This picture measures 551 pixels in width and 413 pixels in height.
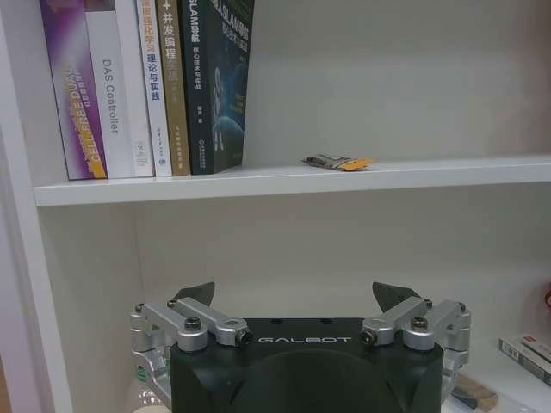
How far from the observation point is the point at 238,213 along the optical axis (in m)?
0.568

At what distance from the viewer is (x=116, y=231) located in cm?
48.6

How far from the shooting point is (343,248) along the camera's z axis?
588mm

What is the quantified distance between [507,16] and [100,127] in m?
0.617

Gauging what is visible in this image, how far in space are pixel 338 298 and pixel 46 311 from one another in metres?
0.439

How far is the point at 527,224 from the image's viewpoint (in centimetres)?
60.0

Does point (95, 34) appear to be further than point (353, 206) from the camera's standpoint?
No

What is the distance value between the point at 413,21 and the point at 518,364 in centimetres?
58.2

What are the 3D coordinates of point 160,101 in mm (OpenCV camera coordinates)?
(-120, -114, 351)

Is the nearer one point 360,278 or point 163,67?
point 163,67

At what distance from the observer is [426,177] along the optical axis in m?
0.331

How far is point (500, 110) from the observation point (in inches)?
21.97

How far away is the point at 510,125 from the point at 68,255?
675 millimetres

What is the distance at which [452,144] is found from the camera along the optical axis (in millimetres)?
566

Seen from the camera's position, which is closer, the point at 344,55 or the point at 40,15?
the point at 40,15

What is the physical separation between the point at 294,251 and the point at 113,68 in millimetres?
378

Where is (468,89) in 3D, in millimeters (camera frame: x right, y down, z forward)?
(314, -198, 549)

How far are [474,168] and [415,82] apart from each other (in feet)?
0.881

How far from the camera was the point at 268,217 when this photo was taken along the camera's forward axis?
1.875 feet

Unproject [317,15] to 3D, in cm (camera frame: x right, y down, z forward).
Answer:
(6.2, -29.9, 51.7)

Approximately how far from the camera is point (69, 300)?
1.166ft

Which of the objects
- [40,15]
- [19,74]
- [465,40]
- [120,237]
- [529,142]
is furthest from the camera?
[529,142]

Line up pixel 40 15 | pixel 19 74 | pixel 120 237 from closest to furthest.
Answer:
pixel 19 74, pixel 40 15, pixel 120 237
